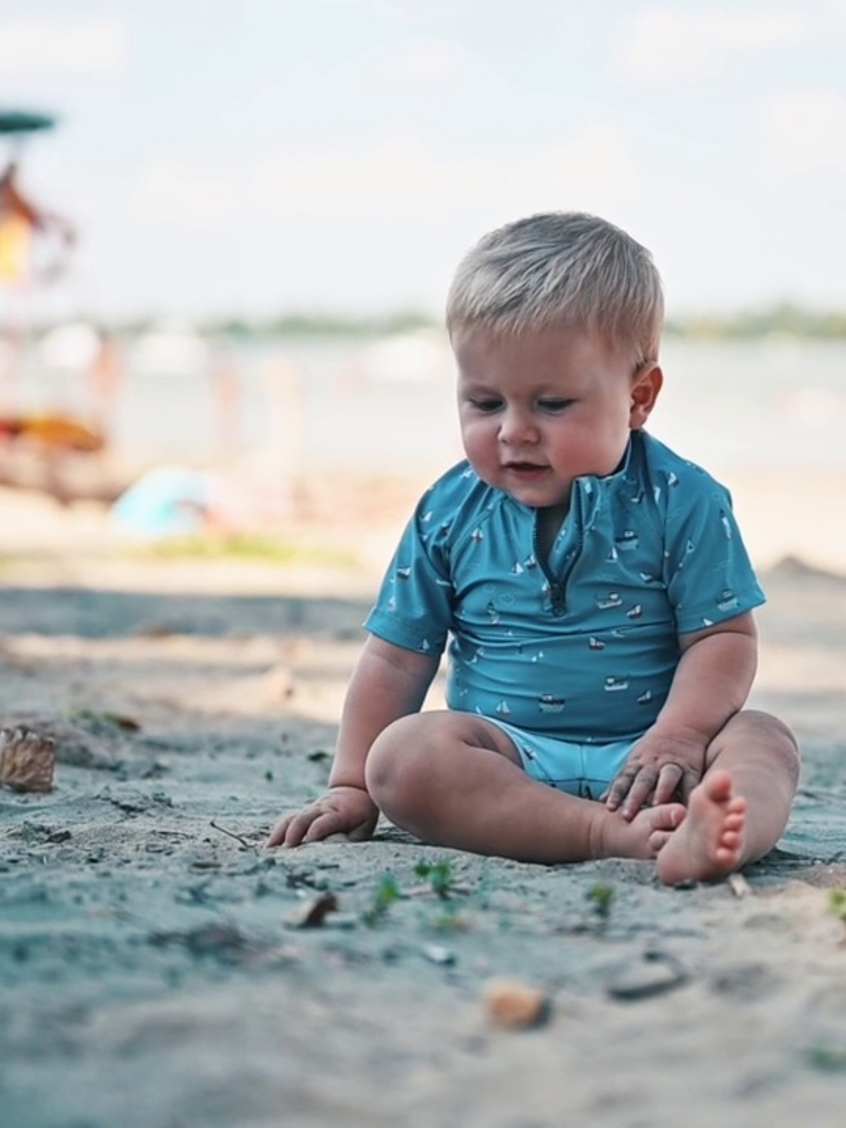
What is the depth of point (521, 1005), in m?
2.051
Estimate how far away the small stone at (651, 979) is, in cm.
220.7
